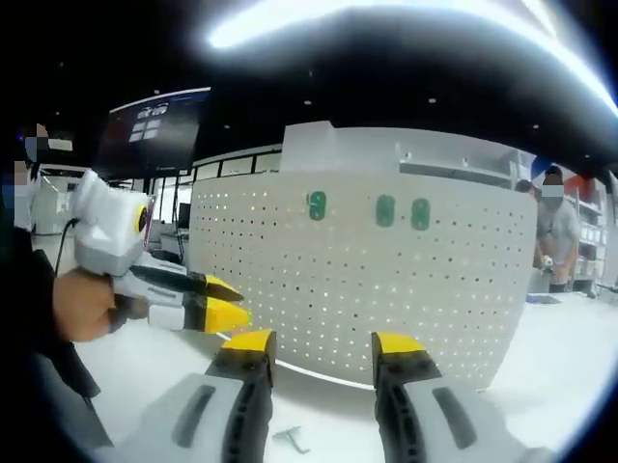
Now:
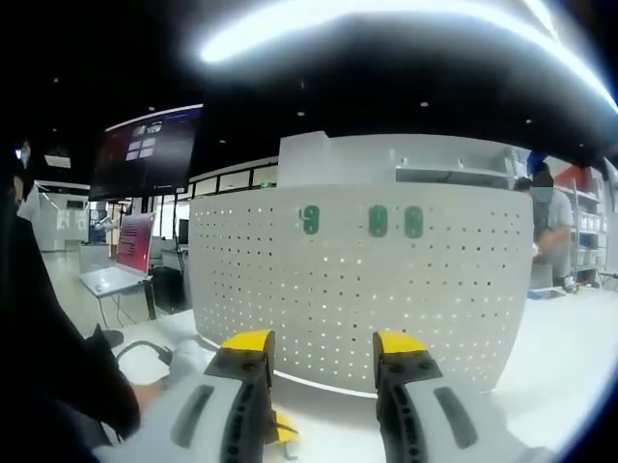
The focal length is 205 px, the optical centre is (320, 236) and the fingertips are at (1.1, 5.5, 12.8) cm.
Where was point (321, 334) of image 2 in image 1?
[321, 322]
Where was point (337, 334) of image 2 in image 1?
[337, 323]
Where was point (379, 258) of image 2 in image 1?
[384, 249]
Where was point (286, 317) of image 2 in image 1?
[286, 304]
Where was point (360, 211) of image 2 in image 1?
[368, 200]
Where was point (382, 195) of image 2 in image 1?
[390, 185]
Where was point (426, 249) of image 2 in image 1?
[431, 242]
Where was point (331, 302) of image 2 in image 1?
[333, 290]
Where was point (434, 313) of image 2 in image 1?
[434, 306]
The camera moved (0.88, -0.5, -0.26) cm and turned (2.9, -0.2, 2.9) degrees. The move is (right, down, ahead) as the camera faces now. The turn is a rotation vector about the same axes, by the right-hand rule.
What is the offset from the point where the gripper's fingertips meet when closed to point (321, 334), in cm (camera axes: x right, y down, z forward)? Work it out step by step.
Same point in image 1: (321, 322)
Lens distortion: small
With the camera's turn undone = (321, 322) rotated by (-2.9, 0.2, -2.9) degrees = (326, 334)
Shift in x = 326 - 321 = 5 px, too small to triangulate
Estimated depth: about 31.4 cm
Right of the camera: about 0.1 cm
Down from the camera: about 16.4 cm
From the fingertips = (right, down, depth) - fingertips = (0.1, 16.4, 31.4) - (1.1, 5.5, 12.8) = (-1.0, 10.9, 18.6) cm
Between the fingers? no
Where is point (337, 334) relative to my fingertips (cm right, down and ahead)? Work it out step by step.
Same point in image 1: (337, 323)
Lens distortion: small
With the camera's turn undone = (337, 323) rotated by (-2.9, 0.2, -2.9) degrees = (343, 335)
Shift in x = 343 - 337 = 6 px, too small to triangulate
Estimated depth: about 30.3 cm
Right of the camera: about 2.7 cm
Down from the camera: about 15.8 cm
From the fingertips = (right, down, depth) - fingertips = (2.7, 15.8, 30.3) - (1.1, 5.5, 12.8) = (1.6, 10.3, 17.5) cm
Between the fingers? no
